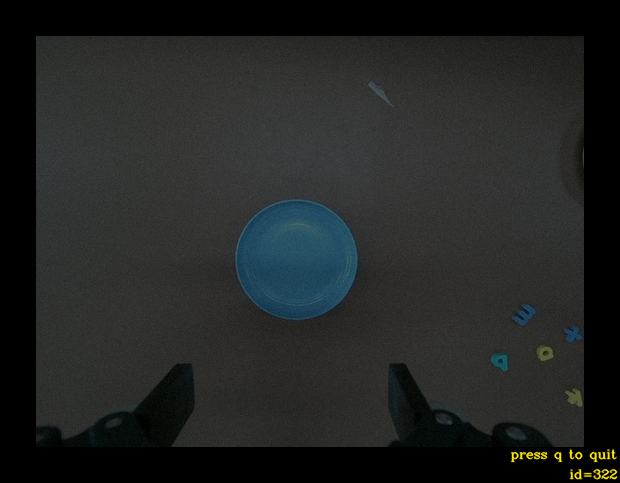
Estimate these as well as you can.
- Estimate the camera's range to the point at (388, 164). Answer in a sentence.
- From the lens, the point at (388, 164) is about 54.4 centimetres away.
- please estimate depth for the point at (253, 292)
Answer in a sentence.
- The point at (253, 292) sits 54.5 centimetres from the camera.
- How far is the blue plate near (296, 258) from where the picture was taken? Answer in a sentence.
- The distance from the camera to the blue plate near (296, 258) is 55.1 centimetres.
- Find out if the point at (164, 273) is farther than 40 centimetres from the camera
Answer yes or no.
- Yes.
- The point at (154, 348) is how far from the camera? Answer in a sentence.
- The z-distance from the camera to the point at (154, 348) is 57.1 centimetres.
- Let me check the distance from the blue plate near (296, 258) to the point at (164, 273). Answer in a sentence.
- A string stretched from the blue plate near (296, 258) to the point at (164, 273) would measure 22.5 centimetres.
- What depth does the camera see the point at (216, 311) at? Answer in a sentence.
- The range from the camera to the point at (216, 311) is 56.6 centimetres.
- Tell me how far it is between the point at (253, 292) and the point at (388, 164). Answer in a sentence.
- The vector from the point at (253, 292) to the point at (388, 164) has a length of 30.5 centimetres.
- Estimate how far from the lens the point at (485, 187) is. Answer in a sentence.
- The point at (485, 187) has a depth from the camera of 55.3 centimetres.
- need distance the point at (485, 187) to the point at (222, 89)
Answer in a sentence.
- distance from the point at (485, 187) to the point at (222, 89) is roughly 46.0 centimetres
